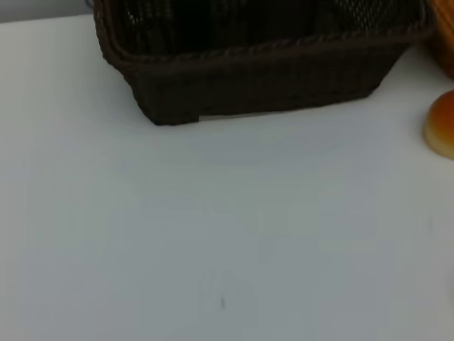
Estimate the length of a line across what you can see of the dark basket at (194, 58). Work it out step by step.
True size ≈ 25.5 cm
Edges: (108, 62), (395, 62)
Apparent size = 395 - 108 = 287 px
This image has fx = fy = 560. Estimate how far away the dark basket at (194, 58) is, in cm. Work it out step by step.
Distance from the camera = focal length · true size / apparent size = 560 · 25.5 / 287 = 49.8 cm
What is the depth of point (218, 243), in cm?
48.6
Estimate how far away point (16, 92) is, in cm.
57.2
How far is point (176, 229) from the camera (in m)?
0.493
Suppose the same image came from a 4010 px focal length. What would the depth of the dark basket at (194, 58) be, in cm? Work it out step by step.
Distance from the camera = focal length · true size / apparent size = 4010 · 25.5 / 287 = 356.3 cm
